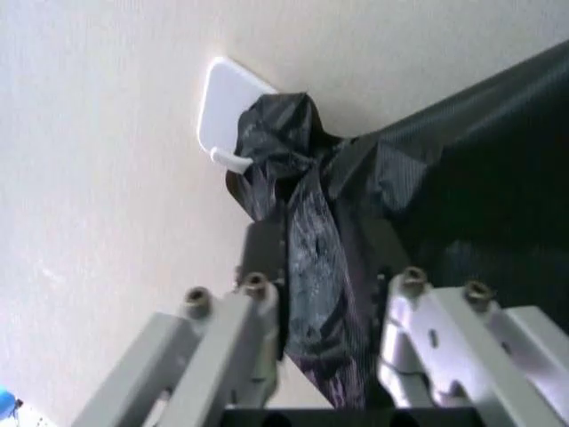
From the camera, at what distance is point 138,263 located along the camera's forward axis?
280 millimetres

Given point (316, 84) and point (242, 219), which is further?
point (242, 219)

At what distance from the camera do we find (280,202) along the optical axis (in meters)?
0.143

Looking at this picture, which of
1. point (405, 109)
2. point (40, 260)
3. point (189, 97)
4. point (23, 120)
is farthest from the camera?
point (40, 260)

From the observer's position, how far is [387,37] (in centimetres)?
14.4

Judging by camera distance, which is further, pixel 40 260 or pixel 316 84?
pixel 40 260

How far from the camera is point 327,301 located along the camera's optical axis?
0.412 feet

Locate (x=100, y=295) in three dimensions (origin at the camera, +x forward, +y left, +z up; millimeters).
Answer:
(323, 203, -69)

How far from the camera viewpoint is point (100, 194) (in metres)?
0.257

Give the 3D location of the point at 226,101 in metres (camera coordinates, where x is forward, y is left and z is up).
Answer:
(0.181, 0.034, 0.053)

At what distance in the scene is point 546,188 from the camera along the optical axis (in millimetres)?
122

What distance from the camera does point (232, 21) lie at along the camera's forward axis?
0.165 metres

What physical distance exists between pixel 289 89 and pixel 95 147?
0.562 ft

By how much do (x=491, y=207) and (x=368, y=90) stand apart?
73 mm

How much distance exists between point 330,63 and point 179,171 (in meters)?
0.127

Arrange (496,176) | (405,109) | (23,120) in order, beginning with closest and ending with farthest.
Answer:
(496,176) → (405,109) → (23,120)

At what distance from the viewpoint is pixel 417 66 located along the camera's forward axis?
0.144 metres

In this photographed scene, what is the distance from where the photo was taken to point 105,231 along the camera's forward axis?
0.275 m

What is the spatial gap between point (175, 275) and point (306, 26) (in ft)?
0.653

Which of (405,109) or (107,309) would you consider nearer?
(405,109)

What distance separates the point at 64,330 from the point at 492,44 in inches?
19.34

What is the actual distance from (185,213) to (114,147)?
0.225 ft

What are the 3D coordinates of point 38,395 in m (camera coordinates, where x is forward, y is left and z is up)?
(0.502, 0.424, -0.239)
